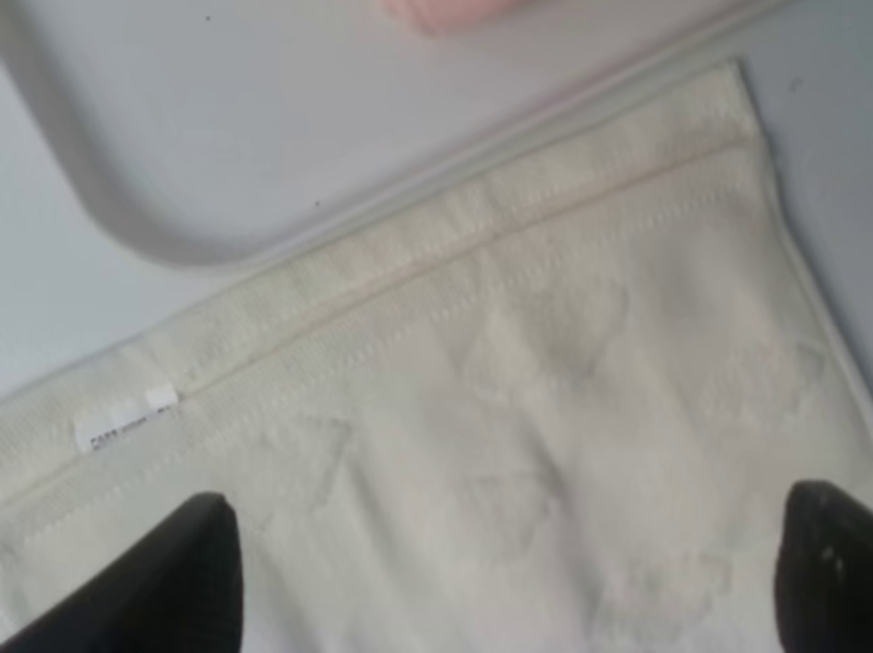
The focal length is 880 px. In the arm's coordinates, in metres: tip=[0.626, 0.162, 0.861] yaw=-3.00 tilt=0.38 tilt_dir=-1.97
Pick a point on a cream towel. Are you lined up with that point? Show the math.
Cream towel: at (518, 418)
Where the gripper would land: (394, 380)
Error right in the picture ≈ 0.035 m
Error up in the picture ≈ -0.013 m
Picture right, in the arm's axes = (cos(yaw), sin(yaw)) = (cos(-3.00), sin(-3.00)) = (-0.990, -0.141)
Picture up, in the arm's axes = (-sin(yaw), cos(yaw)) = (0.141, -0.990)
Move = error right · picture right + error up · picture up = 0.035 · (-0.990, -0.141) + (-0.013) · (0.141, -0.990) = (-0.036, 0.008) m
Goal = tip + move = (0.626, 0.162) + (-0.036, 0.008) = (0.590, 0.170) m
Length of the move = √((-0.036)² + 0.008²) = 0.037 m
Lined up (within 0.02 m)? 0.037 ≥ 0.02, so no
